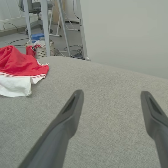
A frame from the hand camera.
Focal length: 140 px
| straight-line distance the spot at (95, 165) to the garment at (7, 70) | 35 centimetres. |
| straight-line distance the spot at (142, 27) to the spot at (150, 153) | 49 centimetres. |
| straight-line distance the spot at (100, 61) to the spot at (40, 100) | 52 centimetres. |
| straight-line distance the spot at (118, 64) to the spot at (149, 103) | 65 centimetres. |
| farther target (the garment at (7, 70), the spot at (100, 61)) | The spot at (100, 61). |
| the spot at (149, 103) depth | 8 centimetres. |
